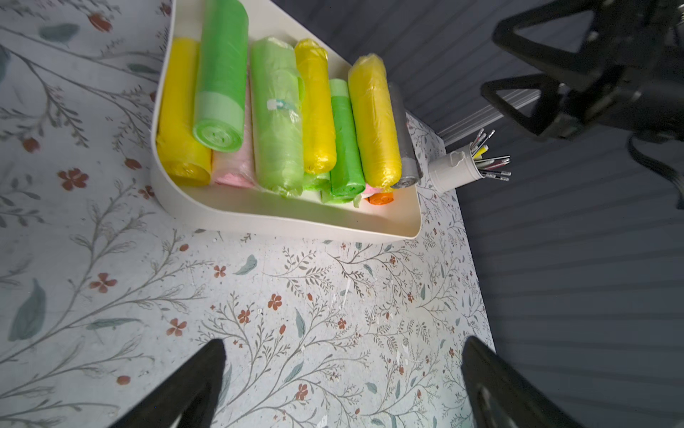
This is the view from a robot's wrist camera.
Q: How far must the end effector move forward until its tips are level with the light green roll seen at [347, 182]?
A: 21.8 cm
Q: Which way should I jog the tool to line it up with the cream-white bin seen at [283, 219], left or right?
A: left
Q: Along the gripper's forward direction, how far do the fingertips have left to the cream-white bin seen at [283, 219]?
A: 12.8 cm
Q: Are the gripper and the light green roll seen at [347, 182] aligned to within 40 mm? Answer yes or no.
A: yes
